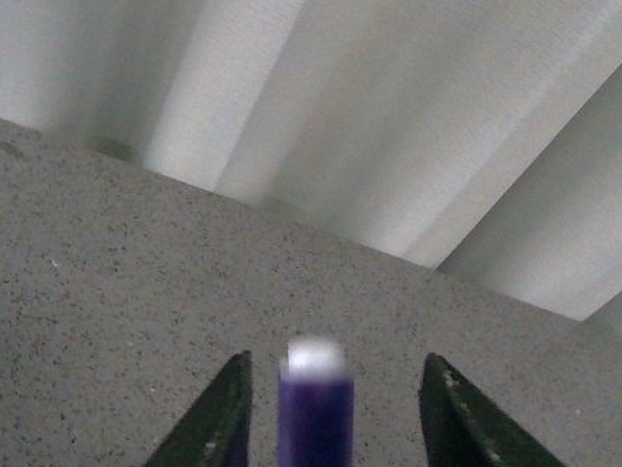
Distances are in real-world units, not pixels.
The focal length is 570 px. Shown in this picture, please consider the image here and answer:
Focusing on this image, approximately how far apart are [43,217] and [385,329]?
0.701ft

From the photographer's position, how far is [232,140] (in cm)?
35.3

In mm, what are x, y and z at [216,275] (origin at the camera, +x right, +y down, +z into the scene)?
(-55, 25, 322)

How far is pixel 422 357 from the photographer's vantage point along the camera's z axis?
358mm

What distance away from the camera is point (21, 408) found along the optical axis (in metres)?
0.213

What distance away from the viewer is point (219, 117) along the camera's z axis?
1.116 feet

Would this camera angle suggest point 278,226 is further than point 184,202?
Yes

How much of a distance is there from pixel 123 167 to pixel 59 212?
6.5 centimetres

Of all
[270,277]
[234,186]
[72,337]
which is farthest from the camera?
[234,186]

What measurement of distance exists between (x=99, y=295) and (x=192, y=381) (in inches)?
2.50

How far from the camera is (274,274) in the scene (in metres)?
0.349

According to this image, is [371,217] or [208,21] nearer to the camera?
[208,21]

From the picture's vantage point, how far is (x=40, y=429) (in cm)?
21.0

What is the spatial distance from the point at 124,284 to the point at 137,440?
0.287 ft

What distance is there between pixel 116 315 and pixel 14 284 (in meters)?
0.048

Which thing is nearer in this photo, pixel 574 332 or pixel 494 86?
pixel 494 86

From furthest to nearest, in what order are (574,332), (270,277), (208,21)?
1. (574,332)
2. (270,277)
3. (208,21)

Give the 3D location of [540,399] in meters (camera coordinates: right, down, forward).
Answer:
(0.158, 0.115, 0.390)

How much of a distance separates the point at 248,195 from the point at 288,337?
0.394 feet

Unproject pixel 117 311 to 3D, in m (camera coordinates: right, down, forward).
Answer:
(-0.095, 0.038, 0.271)

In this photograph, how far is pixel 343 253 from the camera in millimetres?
404

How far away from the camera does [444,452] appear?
0.284ft

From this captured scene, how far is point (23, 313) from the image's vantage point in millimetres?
244
